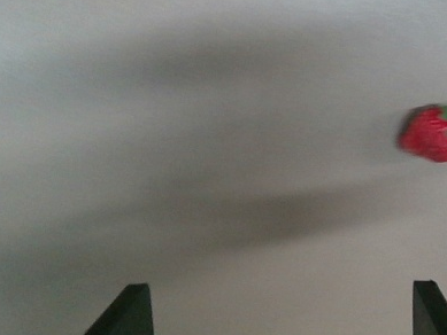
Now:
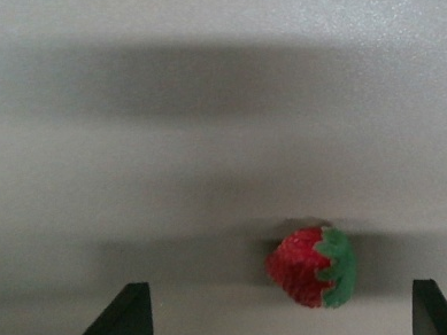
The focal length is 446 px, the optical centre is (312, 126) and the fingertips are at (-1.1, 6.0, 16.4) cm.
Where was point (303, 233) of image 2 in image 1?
[429, 112]
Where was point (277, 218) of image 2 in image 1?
[404, 109]
